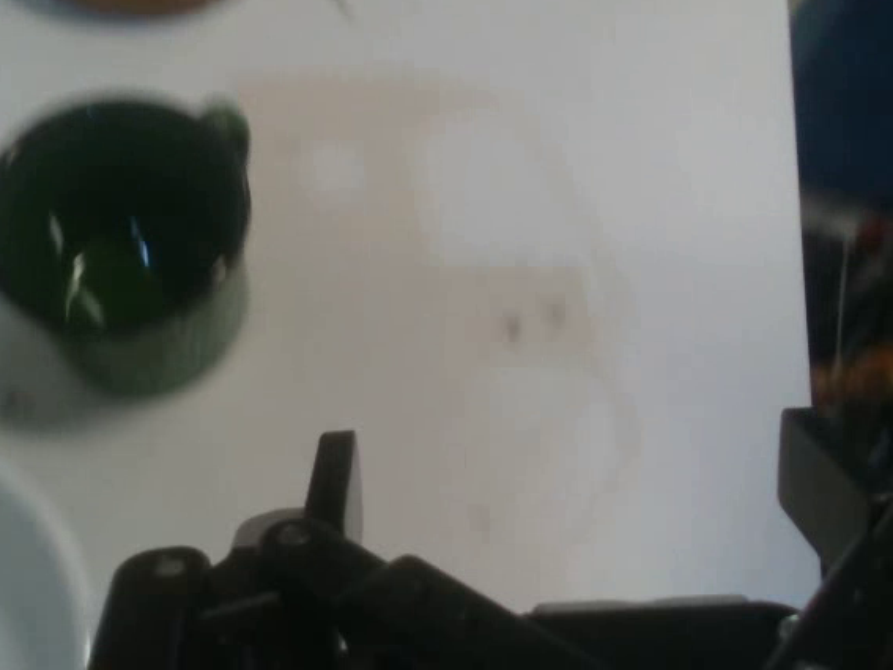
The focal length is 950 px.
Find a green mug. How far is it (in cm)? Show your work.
Location: (111, 213)
Endpoints: (105, 386), (114, 99)
Size in pixels = sqrt((114 - 105)^2 + (386 - 99)^2) = 287 px
Real size: about 10.7 cm
Distance = focal length * real size / size in pixels = 950 * 10.7 / 287 = 35.4 cm
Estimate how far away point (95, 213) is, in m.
0.36
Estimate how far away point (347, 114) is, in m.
0.45
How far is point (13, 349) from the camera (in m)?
0.38
